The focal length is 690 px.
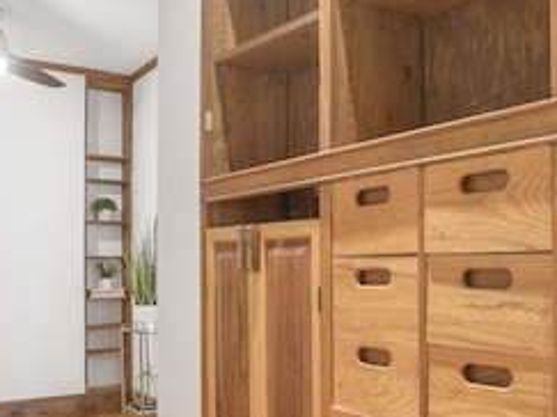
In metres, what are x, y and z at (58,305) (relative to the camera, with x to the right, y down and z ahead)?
(-1.62, 0.77, 5.67)

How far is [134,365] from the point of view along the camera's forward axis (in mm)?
5707

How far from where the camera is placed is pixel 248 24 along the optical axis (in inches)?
86.2

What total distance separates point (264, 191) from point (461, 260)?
744mm

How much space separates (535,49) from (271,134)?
98cm

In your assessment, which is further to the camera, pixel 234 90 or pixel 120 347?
pixel 120 347

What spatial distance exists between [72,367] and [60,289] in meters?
0.61

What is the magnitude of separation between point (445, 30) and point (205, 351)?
112cm

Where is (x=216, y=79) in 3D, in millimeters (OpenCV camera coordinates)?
(-163, -376, 2141)

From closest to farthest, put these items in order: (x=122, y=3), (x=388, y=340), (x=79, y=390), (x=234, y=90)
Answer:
(x=388, y=340) → (x=234, y=90) → (x=122, y=3) → (x=79, y=390)

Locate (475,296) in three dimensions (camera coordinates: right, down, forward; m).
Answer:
(0.34, 0.15, 1.12)

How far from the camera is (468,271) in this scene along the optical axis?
1145 millimetres

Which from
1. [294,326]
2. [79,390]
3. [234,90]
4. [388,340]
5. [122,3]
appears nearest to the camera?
[388,340]

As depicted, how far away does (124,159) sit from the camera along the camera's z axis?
6.03 m

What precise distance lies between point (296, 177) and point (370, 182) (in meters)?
0.29

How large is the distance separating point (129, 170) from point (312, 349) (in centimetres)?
469

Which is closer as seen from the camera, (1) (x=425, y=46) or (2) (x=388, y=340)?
(2) (x=388, y=340)

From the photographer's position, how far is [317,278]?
1.55m

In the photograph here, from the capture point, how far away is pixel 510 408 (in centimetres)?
104

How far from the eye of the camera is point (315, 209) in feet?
6.57

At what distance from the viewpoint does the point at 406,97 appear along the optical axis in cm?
163

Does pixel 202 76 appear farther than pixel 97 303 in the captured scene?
No

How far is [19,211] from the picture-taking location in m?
5.61
